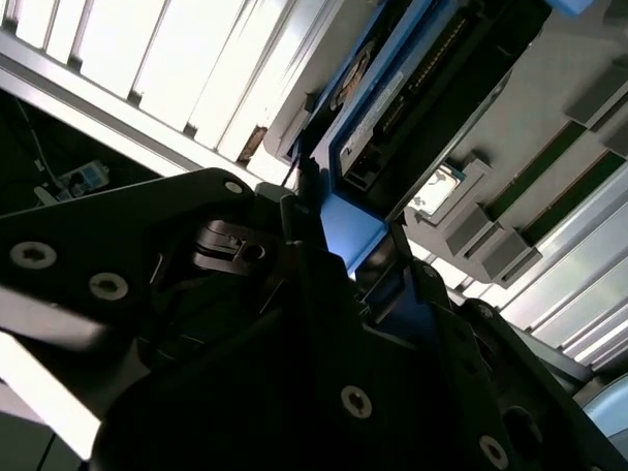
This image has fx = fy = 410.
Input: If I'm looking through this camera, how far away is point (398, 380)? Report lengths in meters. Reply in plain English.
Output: Its depth is about 0.079 m.
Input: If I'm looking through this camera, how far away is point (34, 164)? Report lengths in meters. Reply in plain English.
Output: Its depth is about 1.163 m.
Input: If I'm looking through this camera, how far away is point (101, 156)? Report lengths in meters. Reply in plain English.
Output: Its depth is about 1.148 m.
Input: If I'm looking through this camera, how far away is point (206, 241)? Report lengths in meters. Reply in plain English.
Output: Its depth is about 0.102 m.
